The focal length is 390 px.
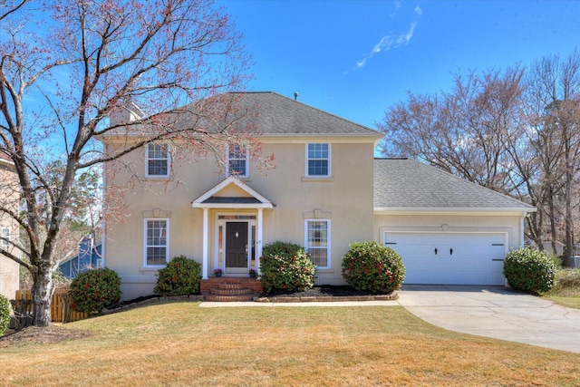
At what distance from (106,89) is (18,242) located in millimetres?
6326

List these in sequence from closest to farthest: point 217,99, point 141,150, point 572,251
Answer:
point 217,99
point 141,150
point 572,251

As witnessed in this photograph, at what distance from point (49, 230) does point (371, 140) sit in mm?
10393

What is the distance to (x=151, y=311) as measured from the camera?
11.1 meters

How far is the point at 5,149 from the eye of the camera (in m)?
8.38

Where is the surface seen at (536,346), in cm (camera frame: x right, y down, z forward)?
(426, 264, 667)

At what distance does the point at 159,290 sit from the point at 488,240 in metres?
12.2

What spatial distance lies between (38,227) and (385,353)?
27.2 feet

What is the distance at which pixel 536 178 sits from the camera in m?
24.9

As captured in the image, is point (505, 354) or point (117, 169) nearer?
point (505, 354)

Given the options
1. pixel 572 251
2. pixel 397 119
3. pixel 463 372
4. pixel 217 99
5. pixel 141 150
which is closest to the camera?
pixel 463 372

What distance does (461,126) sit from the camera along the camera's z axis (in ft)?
89.1

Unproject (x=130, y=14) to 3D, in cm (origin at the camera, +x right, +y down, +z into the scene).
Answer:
(-361, -405, 872)

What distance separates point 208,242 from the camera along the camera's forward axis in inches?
555

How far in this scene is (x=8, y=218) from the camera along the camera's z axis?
12609 mm

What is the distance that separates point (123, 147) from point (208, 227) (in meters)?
4.34

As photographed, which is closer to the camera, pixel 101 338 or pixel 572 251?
pixel 101 338

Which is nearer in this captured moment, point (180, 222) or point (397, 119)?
point (180, 222)

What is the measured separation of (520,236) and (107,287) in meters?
15.1

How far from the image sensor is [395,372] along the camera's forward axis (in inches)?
202

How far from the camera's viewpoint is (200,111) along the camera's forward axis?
9.83m

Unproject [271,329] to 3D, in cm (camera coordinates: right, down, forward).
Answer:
(-41, 297, 845)

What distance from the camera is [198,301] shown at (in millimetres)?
12484
